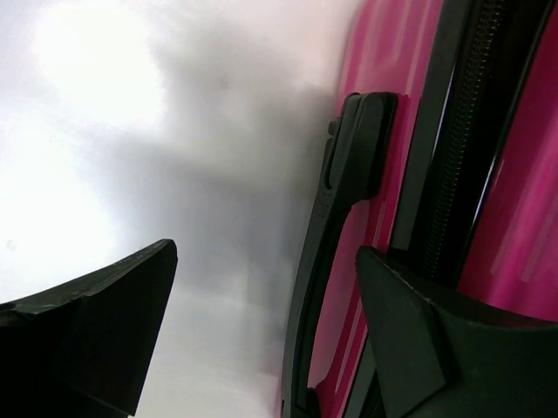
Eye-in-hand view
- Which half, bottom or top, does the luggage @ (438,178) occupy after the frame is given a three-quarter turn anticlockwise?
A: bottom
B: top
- A
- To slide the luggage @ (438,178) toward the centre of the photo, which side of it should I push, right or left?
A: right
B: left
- A
